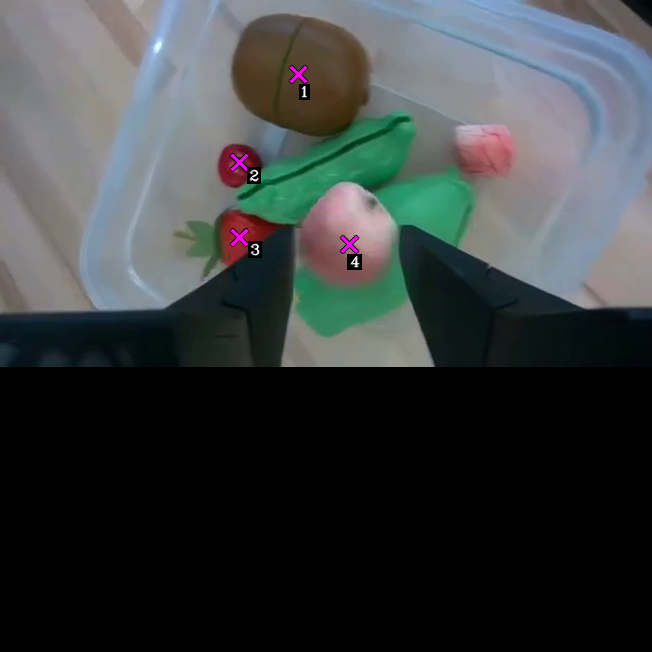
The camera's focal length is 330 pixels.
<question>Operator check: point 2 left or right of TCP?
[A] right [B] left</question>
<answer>[B] left</answer>
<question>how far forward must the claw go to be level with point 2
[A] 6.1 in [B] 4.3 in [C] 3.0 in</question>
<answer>[C] 3.0 in</answer>
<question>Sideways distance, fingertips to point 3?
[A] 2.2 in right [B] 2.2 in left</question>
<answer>[B] 2.2 in left</answer>
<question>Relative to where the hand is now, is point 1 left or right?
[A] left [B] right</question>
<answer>[A] left</answer>
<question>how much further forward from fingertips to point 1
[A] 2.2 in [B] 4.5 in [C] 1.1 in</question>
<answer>[A] 2.2 in</answer>
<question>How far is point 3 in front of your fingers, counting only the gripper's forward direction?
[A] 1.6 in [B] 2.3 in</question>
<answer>[B] 2.3 in</answer>
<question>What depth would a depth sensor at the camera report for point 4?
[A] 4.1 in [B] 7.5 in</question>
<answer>[A] 4.1 in</answer>
